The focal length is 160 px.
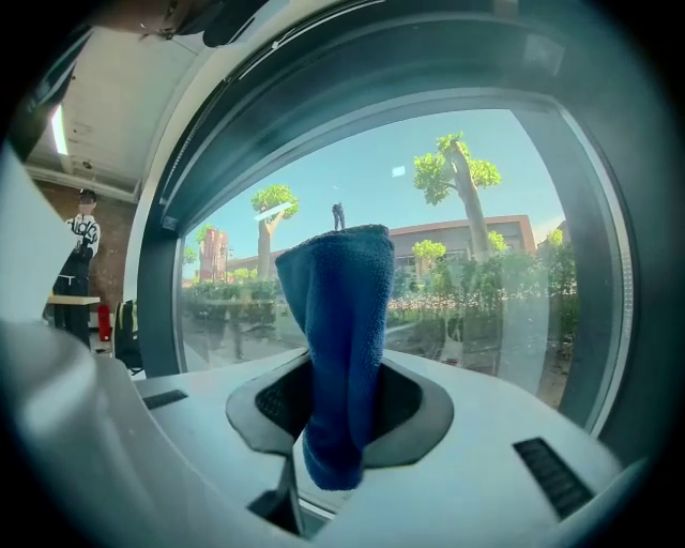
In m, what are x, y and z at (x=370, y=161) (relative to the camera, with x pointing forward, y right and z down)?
(0.164, 0.032, -0.126)

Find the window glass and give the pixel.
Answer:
(472,279)

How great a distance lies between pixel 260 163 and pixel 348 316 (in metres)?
0.248

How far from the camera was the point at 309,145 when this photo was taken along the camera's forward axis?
0.175 m

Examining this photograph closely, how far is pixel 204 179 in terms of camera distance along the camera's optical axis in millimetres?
221

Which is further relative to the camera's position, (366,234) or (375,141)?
(375,141)

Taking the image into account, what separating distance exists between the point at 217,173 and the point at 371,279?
0.318 meters

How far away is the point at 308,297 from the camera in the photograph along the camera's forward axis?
3.32 inches

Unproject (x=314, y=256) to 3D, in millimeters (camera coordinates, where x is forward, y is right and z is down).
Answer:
(86, -16, -8)

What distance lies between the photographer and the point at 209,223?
1.064 ft

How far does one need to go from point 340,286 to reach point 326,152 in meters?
0.191

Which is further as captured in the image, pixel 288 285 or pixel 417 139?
pixel 417 139

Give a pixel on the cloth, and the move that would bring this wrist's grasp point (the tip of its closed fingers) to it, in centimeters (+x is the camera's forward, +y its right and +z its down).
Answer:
[340, 320], offset (-3.0, 0.6, -2.9)

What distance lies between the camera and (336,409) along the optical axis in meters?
0.073

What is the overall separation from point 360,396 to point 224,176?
1.125 ft

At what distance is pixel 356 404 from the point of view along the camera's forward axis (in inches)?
2.79

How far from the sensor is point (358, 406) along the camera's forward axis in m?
0.071

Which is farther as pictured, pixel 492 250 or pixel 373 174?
pixel 373 174

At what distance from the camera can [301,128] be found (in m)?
0.152
